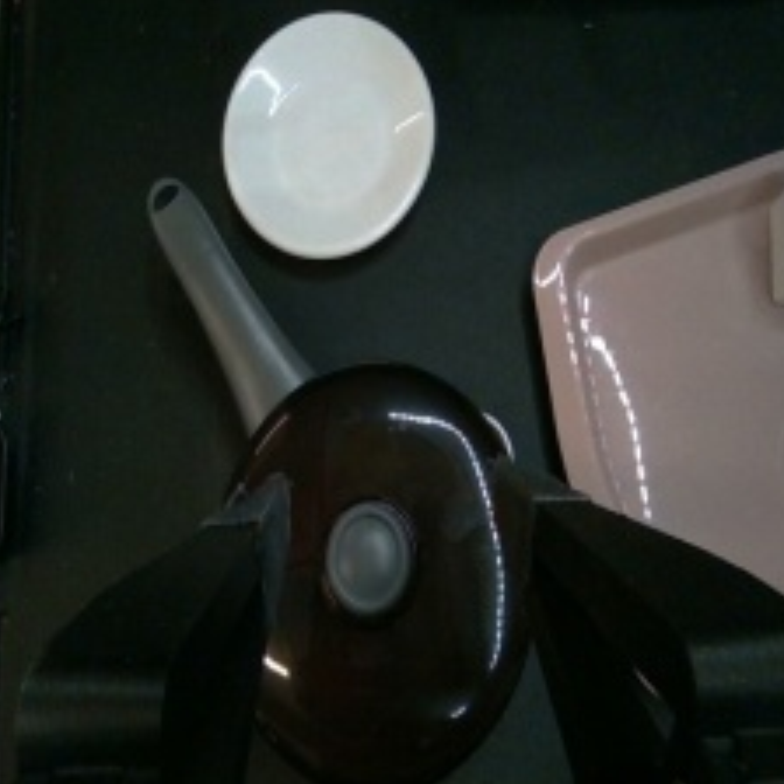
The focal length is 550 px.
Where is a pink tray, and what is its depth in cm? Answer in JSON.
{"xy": [680, 386], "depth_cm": 23.8}
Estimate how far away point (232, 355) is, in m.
0.227
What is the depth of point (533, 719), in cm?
21.8
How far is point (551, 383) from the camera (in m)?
0.236
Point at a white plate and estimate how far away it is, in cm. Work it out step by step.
Location: (330, 124)
Edges: (225, 136), (432, 136)
Size in pixels = 432 - 225 = 207 px
Real size ≈ 10.4 cm
Distance = focal length * real size / size in pixels = 550 * 10.4 / 207 = 27.6 cm
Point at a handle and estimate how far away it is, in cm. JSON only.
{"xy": [264, 365], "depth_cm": 22.4}
